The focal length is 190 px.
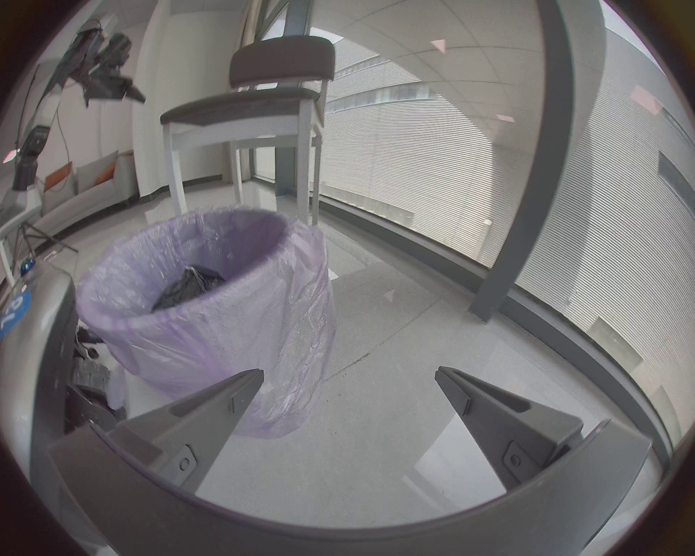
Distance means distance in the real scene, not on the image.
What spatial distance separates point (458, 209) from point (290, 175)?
1.22 meters

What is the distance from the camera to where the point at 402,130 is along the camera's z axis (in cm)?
56.7

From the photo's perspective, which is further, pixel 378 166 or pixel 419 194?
pixel 378 166

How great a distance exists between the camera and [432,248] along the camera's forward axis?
0.58 metres

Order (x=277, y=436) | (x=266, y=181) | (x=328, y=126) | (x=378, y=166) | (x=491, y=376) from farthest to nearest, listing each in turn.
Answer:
(x=266, y=181)
(x=328, y=126)
(x=378, y=166)
(x=491, y=376)
(x=277, y=436)

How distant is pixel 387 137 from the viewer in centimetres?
62.6

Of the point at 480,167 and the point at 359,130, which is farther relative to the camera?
the point at 359,130

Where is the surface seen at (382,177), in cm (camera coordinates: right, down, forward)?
(15.1, -42.3, 71.9)

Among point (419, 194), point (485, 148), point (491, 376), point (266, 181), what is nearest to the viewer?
point (491, 376)

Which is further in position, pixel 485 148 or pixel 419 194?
pixel 419 194

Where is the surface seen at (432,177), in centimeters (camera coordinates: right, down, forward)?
(29.0, -34.3, 55.5)

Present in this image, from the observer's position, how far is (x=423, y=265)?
605 mm

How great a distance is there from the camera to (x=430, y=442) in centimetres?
20.1

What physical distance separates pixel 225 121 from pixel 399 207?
0.64 m

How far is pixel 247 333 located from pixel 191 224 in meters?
0.21

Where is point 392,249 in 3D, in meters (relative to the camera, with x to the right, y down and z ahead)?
(0.170, -0.110, 0.688)

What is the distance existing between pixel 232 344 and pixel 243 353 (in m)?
0.01

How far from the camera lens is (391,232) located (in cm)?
68.9

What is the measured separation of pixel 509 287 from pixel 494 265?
0.06 meters

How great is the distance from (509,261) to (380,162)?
2.034ft

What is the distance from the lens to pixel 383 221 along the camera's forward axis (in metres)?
0.77

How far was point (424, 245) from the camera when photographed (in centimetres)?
60.1

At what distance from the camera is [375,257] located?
63.4 centimetres
